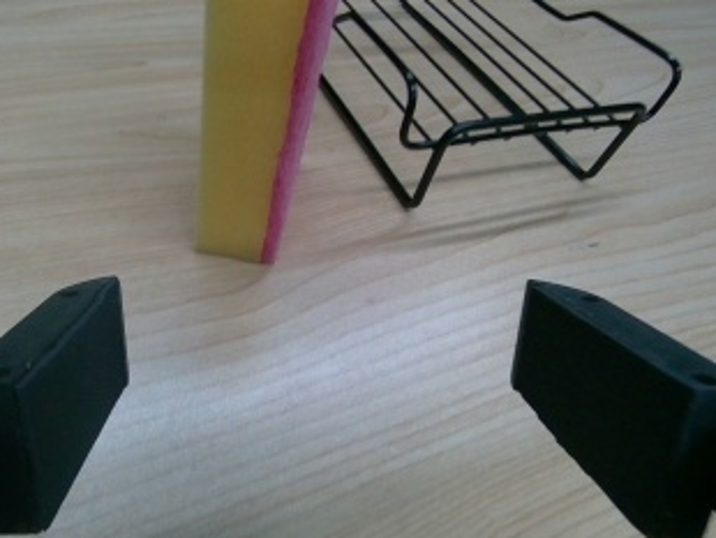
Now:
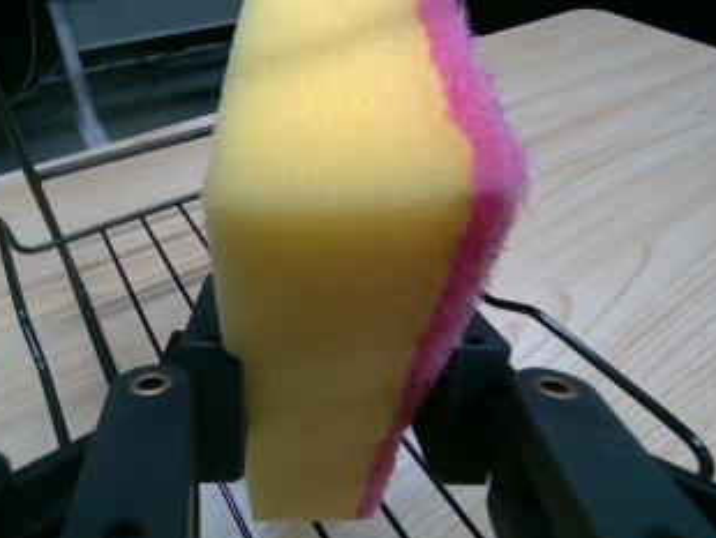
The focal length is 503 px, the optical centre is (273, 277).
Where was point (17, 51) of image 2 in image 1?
out of view
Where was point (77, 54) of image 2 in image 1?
out of view
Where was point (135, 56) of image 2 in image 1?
out of view
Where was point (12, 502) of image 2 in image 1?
on the gripper
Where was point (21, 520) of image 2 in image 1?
on the gripper
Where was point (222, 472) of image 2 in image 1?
on the gripper
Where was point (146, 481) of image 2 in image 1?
on the gripper
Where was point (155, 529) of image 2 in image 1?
on the gripper
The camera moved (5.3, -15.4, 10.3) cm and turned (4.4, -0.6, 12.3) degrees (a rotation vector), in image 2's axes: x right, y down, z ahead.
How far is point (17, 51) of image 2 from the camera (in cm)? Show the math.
Match in image 1: out of view, so can't triangulate
Depth by eye: about 153.4 cm
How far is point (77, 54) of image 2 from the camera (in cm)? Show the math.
Match in image 1: out of view, so can't triangulate
Depth by eye: about 133.7 cm
